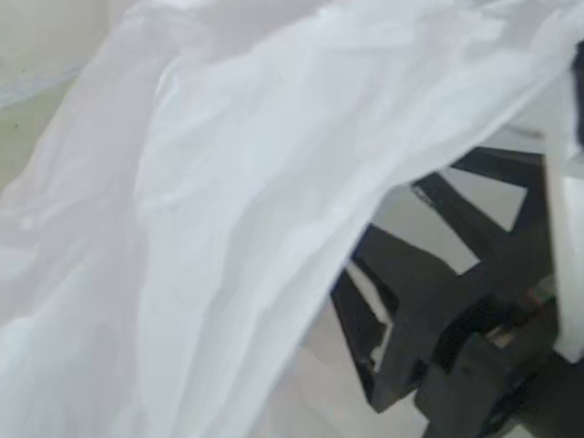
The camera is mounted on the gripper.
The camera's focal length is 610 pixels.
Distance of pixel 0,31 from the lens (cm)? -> 40.2 centimeters
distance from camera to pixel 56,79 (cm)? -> 40.1 centimeters
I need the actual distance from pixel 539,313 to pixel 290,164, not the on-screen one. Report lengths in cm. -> 14.1 centimeters
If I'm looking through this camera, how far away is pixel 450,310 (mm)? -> 215 millimeters
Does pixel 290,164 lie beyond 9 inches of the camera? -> no
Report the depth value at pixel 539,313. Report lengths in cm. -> 21.9 centimeters
